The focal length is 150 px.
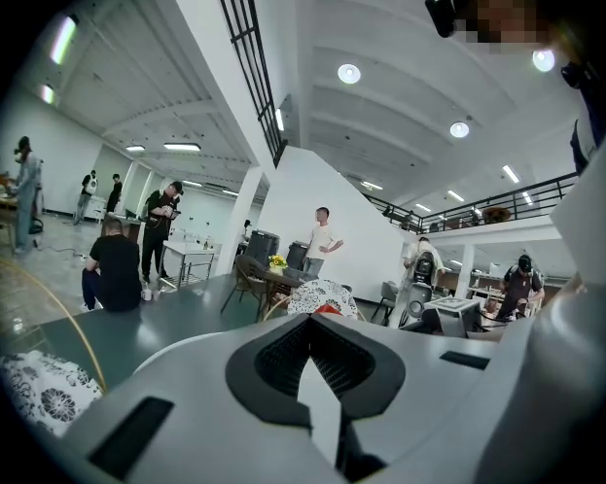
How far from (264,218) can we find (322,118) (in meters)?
4.035

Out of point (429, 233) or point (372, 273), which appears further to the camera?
point (429, 233)

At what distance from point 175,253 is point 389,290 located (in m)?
3.170

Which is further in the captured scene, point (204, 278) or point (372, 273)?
point (372, 273)

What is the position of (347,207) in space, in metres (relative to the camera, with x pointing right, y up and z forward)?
(1.068, 0.833, 3.385)

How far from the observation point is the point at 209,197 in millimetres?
4693

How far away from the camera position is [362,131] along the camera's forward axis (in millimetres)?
4123

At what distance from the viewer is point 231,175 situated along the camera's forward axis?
13.238 feet

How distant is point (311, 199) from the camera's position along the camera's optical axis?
3.384 m

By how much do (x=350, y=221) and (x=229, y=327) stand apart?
10.272ft

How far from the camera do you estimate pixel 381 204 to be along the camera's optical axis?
5.415 metres

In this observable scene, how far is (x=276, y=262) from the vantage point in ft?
4.353

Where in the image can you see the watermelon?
(328, 309)

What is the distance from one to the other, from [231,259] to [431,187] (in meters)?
7.838

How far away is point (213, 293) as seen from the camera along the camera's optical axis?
1.728 m

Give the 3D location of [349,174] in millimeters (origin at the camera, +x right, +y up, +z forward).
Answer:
(2188, 3215, 6421)

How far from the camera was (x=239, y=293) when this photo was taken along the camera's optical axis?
1.930 metres

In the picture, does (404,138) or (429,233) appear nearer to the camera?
(404,138)
